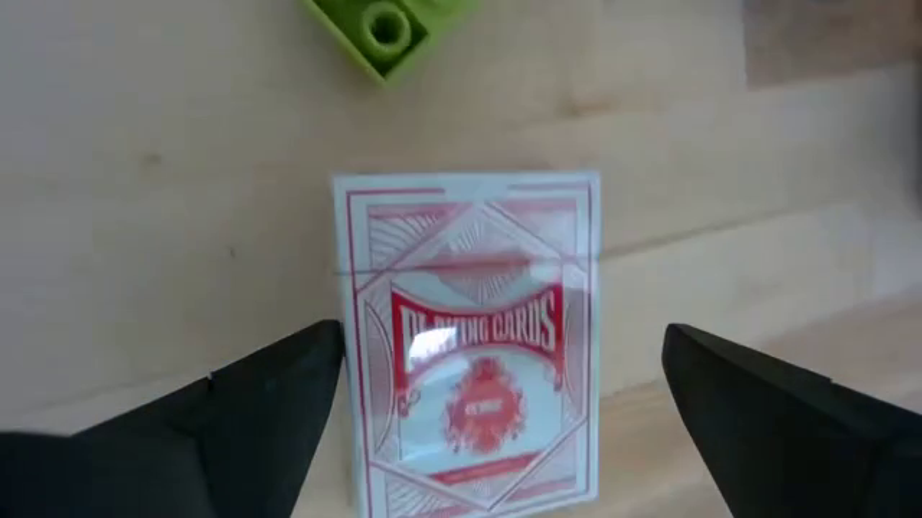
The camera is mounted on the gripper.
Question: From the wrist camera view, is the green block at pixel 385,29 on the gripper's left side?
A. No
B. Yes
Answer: B

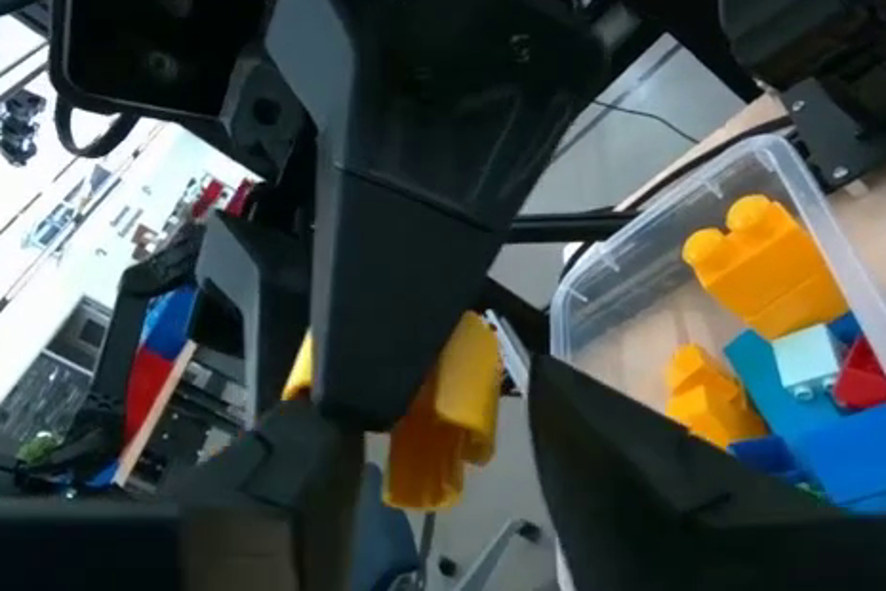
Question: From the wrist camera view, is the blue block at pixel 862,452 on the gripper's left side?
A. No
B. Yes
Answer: A

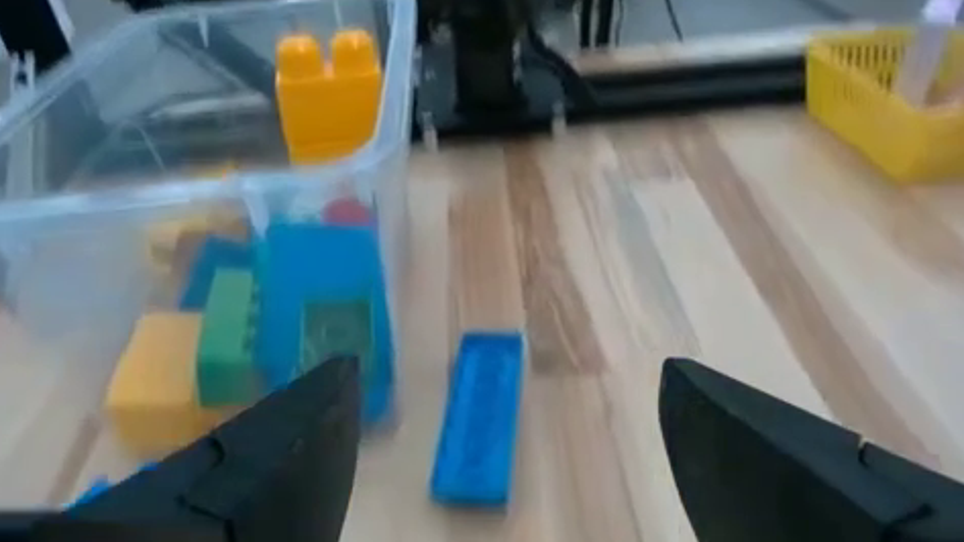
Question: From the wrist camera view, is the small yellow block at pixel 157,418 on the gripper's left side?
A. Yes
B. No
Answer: A

